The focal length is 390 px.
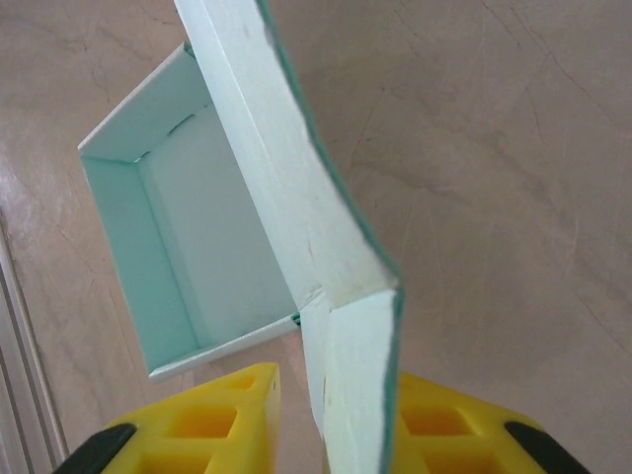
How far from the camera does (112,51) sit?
28.3cm

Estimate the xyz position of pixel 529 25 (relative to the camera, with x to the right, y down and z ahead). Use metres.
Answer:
(0.101, -0.099, 0.178)

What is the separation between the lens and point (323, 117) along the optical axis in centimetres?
21.7

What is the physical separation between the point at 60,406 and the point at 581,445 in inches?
13.49

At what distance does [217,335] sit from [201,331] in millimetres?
12

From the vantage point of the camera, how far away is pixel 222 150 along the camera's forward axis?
24.1 cm

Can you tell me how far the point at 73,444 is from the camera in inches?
11.54

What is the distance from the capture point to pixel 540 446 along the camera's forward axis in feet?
0.188

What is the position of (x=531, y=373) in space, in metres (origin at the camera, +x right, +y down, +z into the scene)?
(0.100, 0.062, 0.175)

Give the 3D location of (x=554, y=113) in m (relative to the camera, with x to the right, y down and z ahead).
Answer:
(0.110, -0.057, 0.173)

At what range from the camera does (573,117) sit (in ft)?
0.559

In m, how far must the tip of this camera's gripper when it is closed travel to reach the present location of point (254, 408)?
0.026

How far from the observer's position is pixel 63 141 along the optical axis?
303 mm

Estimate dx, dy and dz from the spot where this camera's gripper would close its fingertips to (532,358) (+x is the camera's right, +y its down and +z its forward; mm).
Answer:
(99, 20, 82)

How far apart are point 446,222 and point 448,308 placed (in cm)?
4.2

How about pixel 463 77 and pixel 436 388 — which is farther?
pixel 463 77

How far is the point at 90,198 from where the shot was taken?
11.42 inches

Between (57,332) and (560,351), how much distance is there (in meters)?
0.338

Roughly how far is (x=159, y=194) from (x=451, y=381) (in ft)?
0.690

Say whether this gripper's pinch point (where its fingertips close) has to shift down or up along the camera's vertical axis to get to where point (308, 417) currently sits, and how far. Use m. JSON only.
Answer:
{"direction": "down", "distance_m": 0.066}

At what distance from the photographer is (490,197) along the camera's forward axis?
0.183 m

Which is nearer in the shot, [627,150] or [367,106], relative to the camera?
[627,150]

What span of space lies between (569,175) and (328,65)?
0.134 meters

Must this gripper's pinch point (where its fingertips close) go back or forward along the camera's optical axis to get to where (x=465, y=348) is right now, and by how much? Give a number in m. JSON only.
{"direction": "forward", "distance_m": 0.094}

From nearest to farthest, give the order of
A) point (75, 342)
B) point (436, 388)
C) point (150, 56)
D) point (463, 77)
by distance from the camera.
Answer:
point (436, 388) < point (463, 77) < point (150, 56) < point (75, 342)

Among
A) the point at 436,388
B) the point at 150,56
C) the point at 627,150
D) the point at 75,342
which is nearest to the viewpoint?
the point at 436,388

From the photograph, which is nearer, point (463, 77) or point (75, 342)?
point (463, 77)
